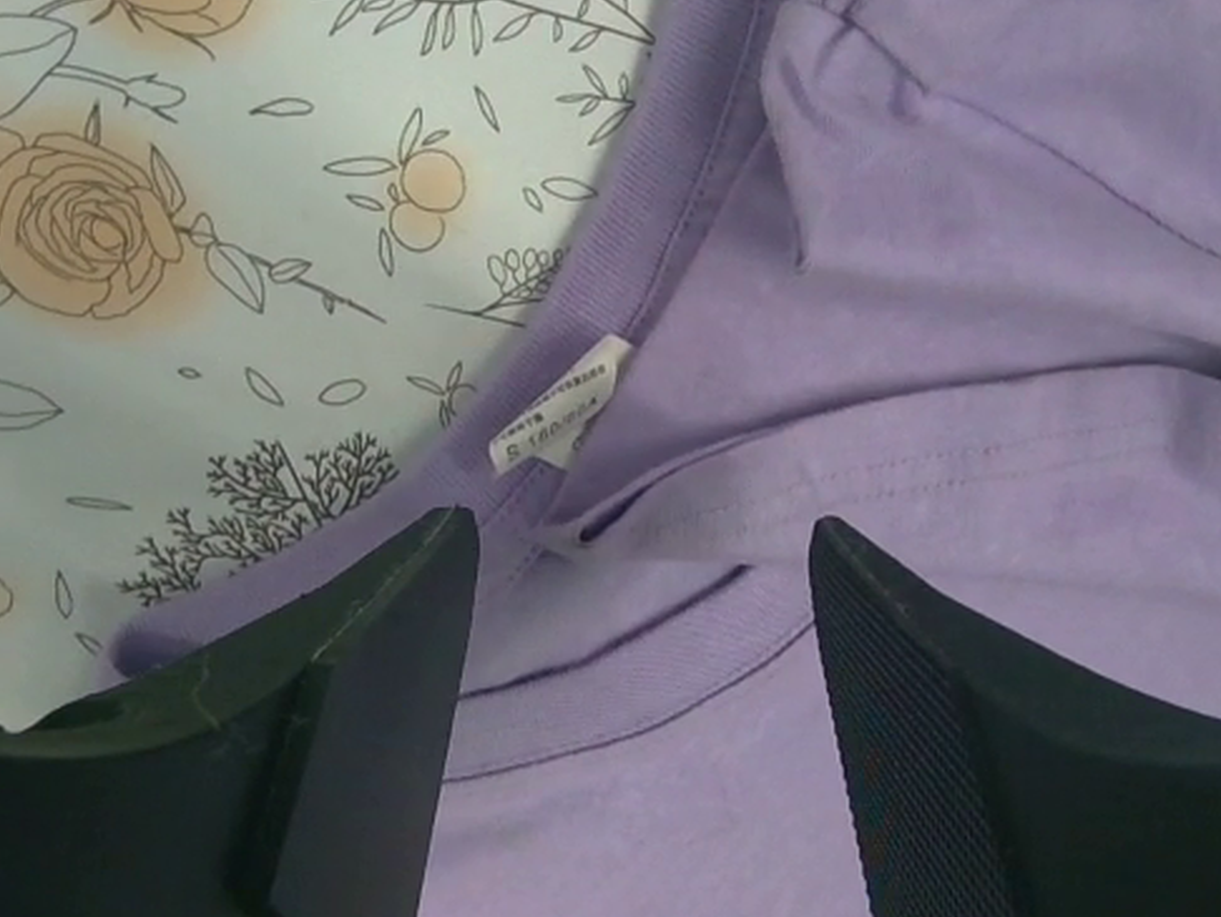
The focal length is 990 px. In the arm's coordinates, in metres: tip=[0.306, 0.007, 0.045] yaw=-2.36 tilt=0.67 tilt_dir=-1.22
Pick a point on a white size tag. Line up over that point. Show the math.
White size tag: at (548, 433)
Going straight down, the gripper lands at: (599, 491)
Error right in the image ~ -0.009 m
Error up in the image ~ 0.011 m
Image right, in the arm's axes = (cos(yaw), sin(yaw)) = (cos(-2.36), sin(-2.36)) = (-0.710, -0.704)
Image up, in the arm's axes = (-sin(yaw), cos(yaw)) = (0.704, -0.710)
Move = error right * image right + error up * image up = -0.009 * (-0.710, -0.704) + 0.011 * (0.704, -0.710) = (0.014, -0.001) m
Target = tip + move = (0.306, 0.007) + (0.014, -0.001) = (0.320, 0.006) m
Distance to move = sqrt(0.014**2 + (-0.001)**2) = 0.014 m
Already lined up (within 0.02 m)? 0.014 < 0.02, so yes
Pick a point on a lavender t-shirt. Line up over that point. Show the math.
Lavender t-shirt: at (1018, 242)
Going straight down, the gripper lands at: (599, 491)
Error right in the image ~ 0.066 m
Error up in the image ~ 0.041 m
Image right, in the arm's axes = (cos(yaw), sin(yaw)) = (cos(-2.36), sin(-2.36)) = (-0.710, -0.704)
Image up, in the arm's axes = (-sin(yaw), cos(yaw)) = (0.704, -0.710)
Move = error right * image right + error up * image up = 0.066 * (-0.710, -0.704) + 0.041 * (0.704, -0.710) = (-0.018, -0.076) m
Target = tip + move = (0.306, 0.007) + (-0.018, -0.076) = (0.288, -0.069) m
Distance to move = sqrt((-0.018)**2 + (-0.076)**2) = 0.078 m
Already lined up (within 0.02 m)? 0.078 >= 0.02, so no
